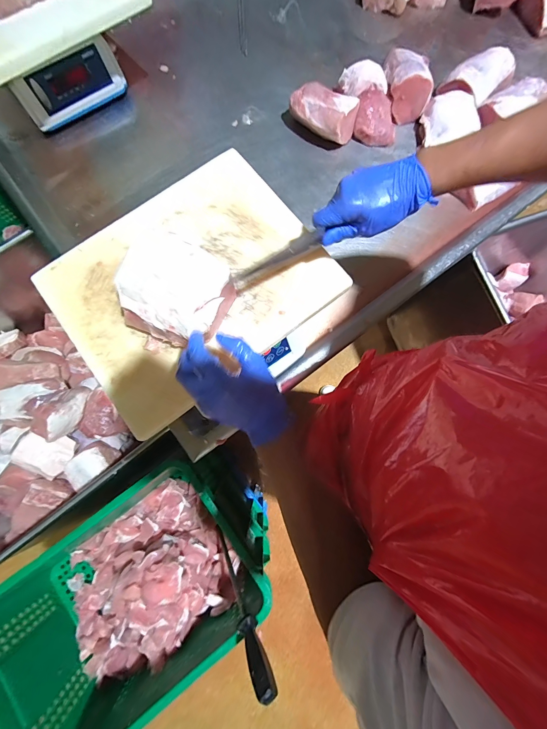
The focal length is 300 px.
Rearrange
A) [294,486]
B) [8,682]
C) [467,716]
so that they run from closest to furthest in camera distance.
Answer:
1. [467,716]
2. [294,486]
3. [8,682]

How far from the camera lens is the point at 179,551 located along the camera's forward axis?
2.296 ft

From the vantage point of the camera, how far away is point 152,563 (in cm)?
65.4

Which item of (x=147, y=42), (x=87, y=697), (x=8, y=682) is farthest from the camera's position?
(x=147, y=42)

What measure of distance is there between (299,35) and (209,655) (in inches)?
59.35

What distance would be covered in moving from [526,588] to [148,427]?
389 mm

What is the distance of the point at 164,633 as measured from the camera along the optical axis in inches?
26.24

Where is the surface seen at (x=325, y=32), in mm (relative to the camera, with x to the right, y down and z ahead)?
(143, -905, 826)

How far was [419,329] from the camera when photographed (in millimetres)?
1090

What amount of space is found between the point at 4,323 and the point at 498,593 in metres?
1.384

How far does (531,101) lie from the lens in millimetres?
712

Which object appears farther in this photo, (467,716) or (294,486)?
(294,486)

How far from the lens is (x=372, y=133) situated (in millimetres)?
708

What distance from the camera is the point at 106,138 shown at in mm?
747

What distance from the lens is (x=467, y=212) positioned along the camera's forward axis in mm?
694

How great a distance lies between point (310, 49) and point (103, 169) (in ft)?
2.130

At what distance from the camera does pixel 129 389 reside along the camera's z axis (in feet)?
1.362

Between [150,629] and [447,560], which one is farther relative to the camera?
[150,629]

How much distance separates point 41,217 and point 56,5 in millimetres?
389

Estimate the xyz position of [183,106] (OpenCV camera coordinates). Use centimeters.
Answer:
(-23.3, -66.5, 78.0)

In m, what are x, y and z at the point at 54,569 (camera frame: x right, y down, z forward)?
(-0.587, 0.549, 0.812)

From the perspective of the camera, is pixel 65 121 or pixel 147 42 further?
pixel 147 42

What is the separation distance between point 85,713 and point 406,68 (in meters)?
1.603
